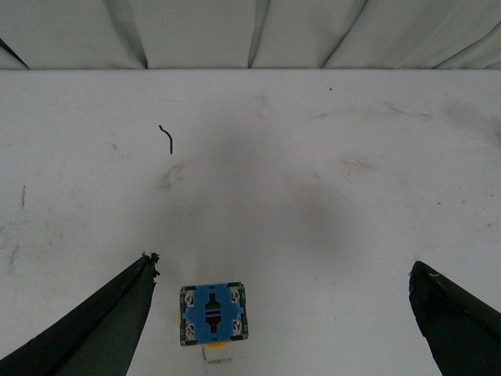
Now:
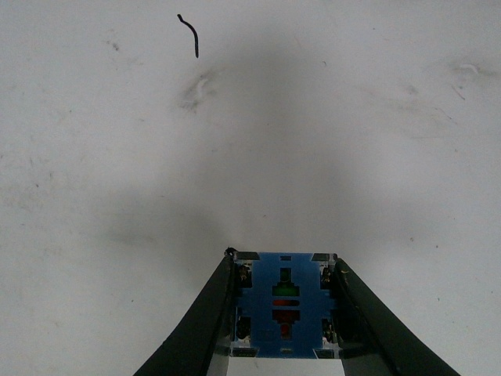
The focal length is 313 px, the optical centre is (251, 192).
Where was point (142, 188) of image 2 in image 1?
[128, 244]
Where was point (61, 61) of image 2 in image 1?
[74, 155]
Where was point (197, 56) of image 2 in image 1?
[171, 153]
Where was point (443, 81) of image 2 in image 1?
[337, 170]
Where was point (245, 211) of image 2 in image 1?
[201, 260]
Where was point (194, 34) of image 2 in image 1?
[170, 138]
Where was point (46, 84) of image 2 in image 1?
[62, 171]
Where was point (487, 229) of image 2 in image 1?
[367, 270]
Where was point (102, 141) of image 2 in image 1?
[101, 211]
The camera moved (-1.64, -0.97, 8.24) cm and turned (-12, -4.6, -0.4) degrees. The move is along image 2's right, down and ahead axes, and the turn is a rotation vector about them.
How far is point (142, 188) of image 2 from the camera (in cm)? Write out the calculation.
Same point in image 1: (128, 244)
Lens distortion: small
With the camera's turn undone = (128, 244) rotated by (12, 4.6, 0.4) degrees = (157, 177)
Parallax in x = 157 - 142 = 15 px
Pixels from centre = 157 - 251 = -94 px
Depth = (focal length * move right - pixels from centre * move ahead) / parallax = (313 * (-1.64) - (-94) * 8.24) / 15 = (-513.32 - (-774.56)) / 15 = 261.24 / 15 = 17.4 cm
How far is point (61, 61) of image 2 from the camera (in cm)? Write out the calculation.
Same point in image 1: (74, 155)
Lens distortion: small
With the camera's turn undone = (74, 155) rotated by (12, 4.6, 0.4) degrees = (99, 88)
Parallax in x = 99 - 61 = 38 px
Pixels from centre = 99 - 251 = -152 px
Depth = (focal length * move right - pixels from centre * move ahead) / parallax = (313 * (-1.64) - (-152) * 8.24) / 38 = (-513.32 - (-1252.48)) / 38 = 739.16 / 38 = 19.5 cm
